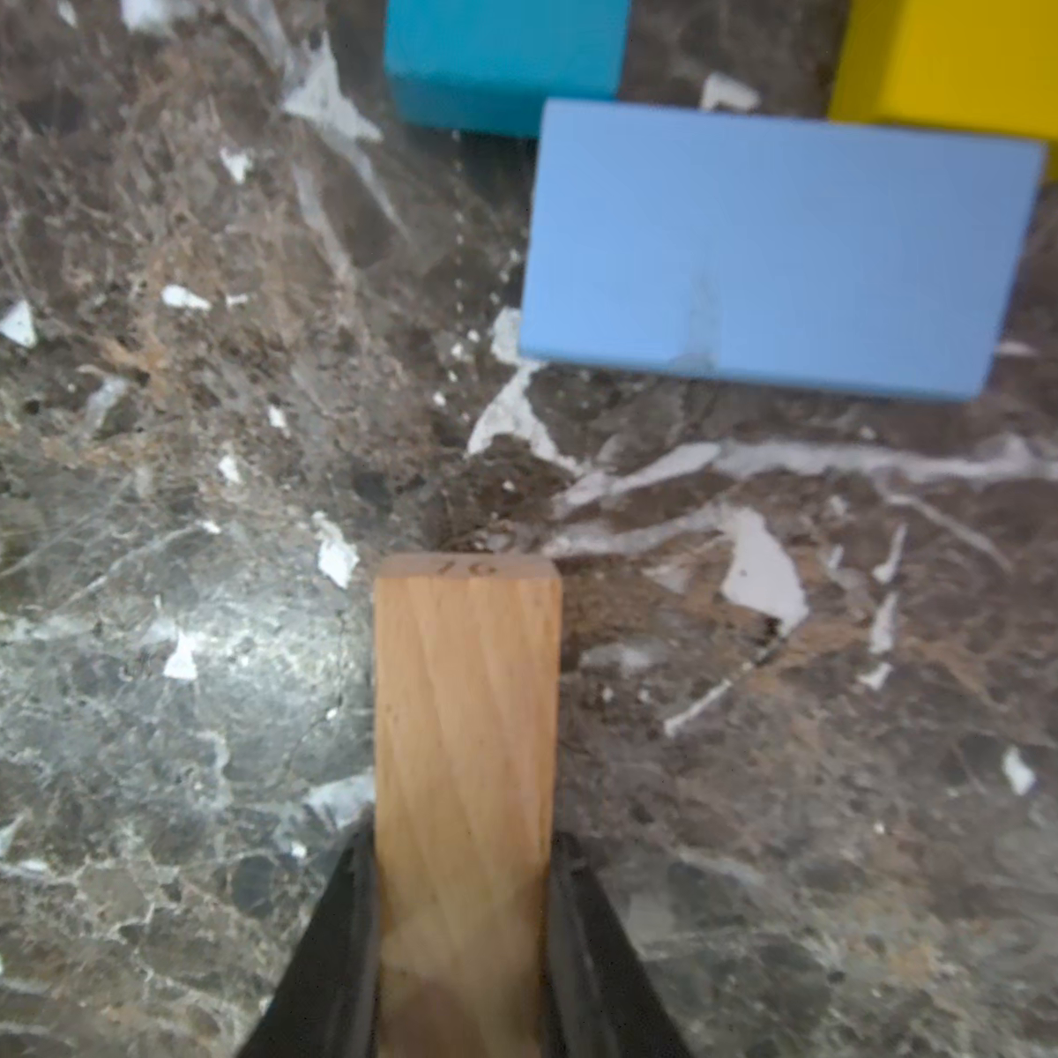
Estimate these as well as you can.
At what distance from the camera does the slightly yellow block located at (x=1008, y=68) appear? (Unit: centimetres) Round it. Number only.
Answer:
7
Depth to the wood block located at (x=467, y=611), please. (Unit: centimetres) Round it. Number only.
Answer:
8
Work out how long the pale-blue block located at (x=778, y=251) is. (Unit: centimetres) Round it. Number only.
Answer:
6
